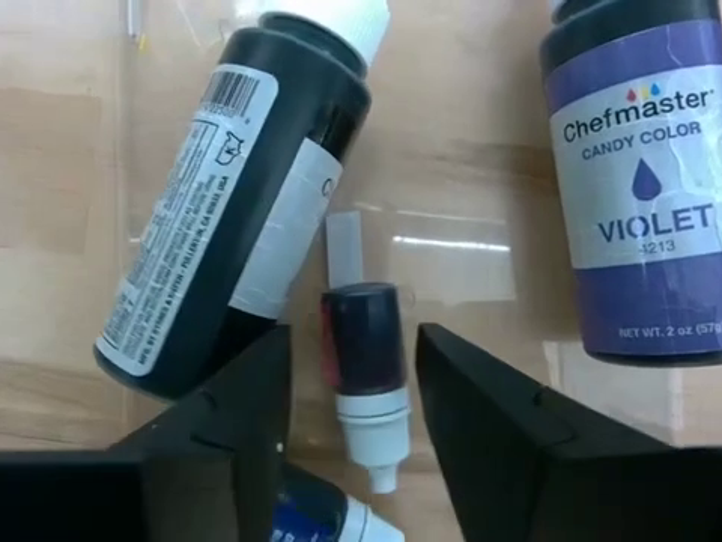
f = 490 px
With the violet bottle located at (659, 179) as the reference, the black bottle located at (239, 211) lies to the left in the picture.
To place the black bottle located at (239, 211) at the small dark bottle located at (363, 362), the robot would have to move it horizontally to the right in the image.
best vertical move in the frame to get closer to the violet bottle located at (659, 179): up
